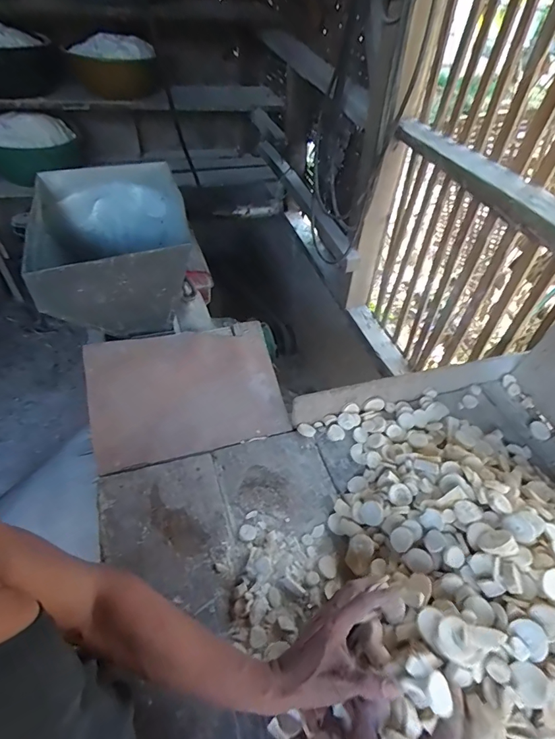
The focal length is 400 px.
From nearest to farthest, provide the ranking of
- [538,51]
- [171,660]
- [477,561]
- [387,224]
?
[171,660] → [477,561] → [538,51] → [387,224]

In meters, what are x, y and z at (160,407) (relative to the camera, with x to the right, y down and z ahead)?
(-0.193, 0.063, 0.663)

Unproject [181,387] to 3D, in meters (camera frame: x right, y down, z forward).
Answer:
(-0.164, 0.031, 0.687)

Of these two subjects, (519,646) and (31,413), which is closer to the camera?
(519,646)

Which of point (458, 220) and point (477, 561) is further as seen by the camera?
point (458, 220)

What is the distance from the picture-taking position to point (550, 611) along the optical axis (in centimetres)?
41.6

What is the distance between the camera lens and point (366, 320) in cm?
146.7

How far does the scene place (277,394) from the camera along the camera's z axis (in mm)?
719

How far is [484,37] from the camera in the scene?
0.821m

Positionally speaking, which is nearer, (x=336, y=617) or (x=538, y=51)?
(x=336, y=617)

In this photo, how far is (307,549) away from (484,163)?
84.6cm

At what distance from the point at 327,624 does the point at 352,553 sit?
0.454 feet

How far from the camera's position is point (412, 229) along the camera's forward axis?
1189 millimetres

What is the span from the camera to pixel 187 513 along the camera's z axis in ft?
1.879

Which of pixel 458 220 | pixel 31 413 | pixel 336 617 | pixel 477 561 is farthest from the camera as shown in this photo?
pixel 31 413

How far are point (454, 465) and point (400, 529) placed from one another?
0.129 m

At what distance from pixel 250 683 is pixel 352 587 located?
148mm

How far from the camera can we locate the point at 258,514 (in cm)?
58.8

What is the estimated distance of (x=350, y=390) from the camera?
708 mm

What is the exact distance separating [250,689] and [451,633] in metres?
0.207

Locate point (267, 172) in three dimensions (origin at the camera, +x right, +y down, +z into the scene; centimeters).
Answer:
(-5.2, -101.3, 205.9)

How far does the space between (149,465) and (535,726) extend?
0.538m

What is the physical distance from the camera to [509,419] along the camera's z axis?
0.753 meters
